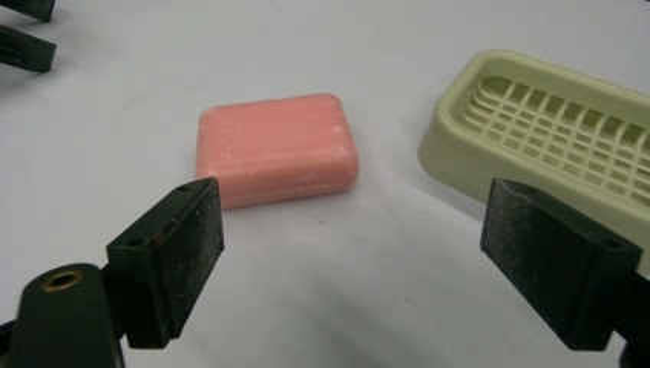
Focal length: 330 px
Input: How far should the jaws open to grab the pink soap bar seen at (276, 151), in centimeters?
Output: 5.3 centimeters.
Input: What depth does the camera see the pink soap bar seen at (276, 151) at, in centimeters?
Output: 15.7 centimeters.
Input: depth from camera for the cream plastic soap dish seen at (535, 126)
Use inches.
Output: 7.1 inches.
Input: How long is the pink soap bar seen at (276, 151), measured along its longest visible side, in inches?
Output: 2.9 inches.
